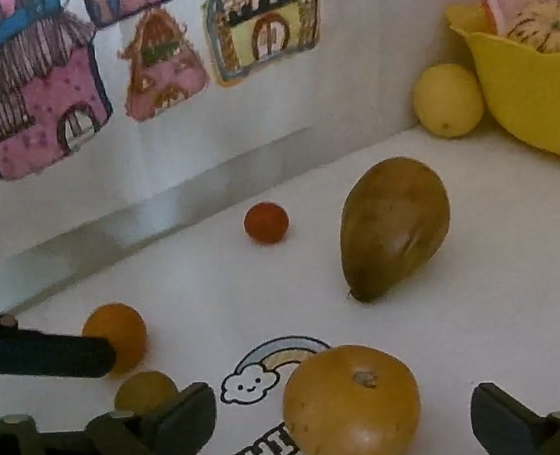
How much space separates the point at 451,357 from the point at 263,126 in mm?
183

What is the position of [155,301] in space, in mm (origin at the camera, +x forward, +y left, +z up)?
(255, 67, -38)

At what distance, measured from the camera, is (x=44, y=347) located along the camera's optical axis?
0.169 m

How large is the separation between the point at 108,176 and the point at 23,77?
0.074 meters

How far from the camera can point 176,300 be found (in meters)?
0.253

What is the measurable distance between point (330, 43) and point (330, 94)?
0.037m

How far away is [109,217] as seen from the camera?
27.7cm

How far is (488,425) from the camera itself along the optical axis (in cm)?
10.8

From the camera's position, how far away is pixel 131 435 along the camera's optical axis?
8.8cm

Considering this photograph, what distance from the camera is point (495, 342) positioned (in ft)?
0.642

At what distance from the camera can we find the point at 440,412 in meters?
0.173

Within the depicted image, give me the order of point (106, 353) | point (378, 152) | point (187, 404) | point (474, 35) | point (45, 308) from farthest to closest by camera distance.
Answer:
point (378, 152), point (474, 35), point (45, 308), point (106, 353), point (187, 404)

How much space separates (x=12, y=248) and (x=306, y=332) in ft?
0.543

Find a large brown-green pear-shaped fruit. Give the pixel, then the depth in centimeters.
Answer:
(393, 229), 21.4 centimeters

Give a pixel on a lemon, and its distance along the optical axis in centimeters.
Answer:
[449, 100], 34.0 centimeters

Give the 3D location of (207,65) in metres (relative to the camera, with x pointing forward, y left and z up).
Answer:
(0.261, 0.042, 0.091)

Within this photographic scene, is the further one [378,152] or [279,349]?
[378,152]

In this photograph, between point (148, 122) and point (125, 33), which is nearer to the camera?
point (125, 33)

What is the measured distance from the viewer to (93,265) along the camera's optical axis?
283 mm
